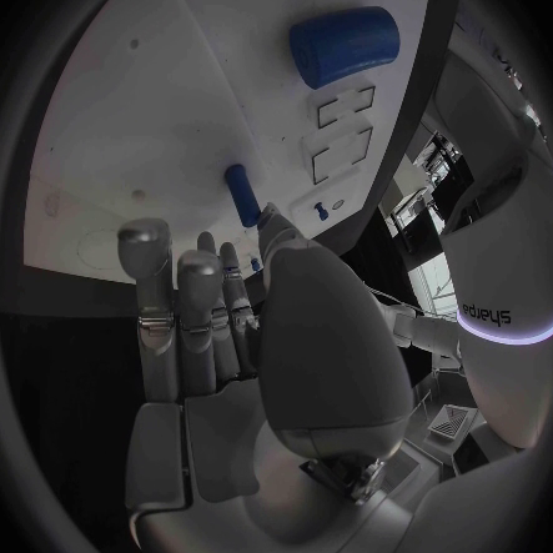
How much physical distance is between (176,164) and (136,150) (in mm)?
27

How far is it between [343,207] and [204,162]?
265 mm

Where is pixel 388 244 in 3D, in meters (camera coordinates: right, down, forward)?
(1.085, -0.251, 1.405)

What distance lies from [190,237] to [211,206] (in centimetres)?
5.2

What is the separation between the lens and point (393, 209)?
132.3cm

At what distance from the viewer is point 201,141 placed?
8.5 centimetres

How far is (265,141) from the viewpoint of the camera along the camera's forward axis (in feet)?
0.40

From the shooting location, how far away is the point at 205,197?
0.12m

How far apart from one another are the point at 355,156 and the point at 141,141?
0.18 metres

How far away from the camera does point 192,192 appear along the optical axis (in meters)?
0.11

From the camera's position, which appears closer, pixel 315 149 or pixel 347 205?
pixel 315 149

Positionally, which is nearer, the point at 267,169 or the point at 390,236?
the point at 267,169

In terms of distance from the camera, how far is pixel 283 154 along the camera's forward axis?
0.14 metres

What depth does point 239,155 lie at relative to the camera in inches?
4.22

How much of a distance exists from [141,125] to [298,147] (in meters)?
0.13

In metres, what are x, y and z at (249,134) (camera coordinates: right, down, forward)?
(-0.018, -0.077, 0.097)

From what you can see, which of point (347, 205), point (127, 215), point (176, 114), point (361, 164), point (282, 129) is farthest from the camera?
point (347, 205)

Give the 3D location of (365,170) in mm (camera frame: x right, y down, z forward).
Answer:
(133, -127, 212)

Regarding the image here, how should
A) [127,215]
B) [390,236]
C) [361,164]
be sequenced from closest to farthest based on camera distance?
[127,215] → [361,164] → [390,236]

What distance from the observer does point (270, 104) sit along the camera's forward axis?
9.5 cm

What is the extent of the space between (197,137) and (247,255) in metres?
0.21

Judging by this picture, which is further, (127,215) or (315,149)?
(315,149)

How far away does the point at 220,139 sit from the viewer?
0.09 meters
